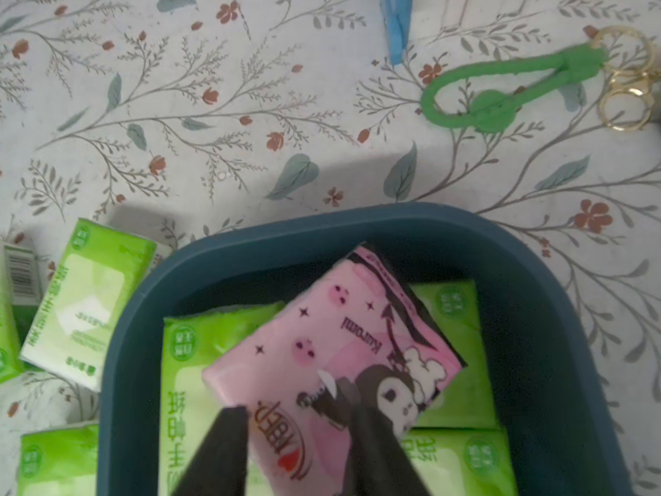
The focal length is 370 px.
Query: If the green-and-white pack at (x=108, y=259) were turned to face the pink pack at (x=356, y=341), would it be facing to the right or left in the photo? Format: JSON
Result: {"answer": "right"}
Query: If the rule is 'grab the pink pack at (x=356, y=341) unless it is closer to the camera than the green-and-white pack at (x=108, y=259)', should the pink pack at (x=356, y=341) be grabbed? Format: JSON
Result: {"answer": "no"}
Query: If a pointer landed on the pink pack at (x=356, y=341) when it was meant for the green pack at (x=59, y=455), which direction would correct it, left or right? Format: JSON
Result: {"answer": "left"}
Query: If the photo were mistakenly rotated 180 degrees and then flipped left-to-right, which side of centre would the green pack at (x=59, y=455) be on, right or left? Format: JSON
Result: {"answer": "left"}
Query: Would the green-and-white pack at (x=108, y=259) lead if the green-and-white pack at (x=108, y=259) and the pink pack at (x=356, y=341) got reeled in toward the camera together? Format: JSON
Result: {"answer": "no"}
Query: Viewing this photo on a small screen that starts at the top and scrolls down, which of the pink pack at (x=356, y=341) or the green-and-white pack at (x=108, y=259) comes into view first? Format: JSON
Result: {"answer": "the green-and-white pack"}
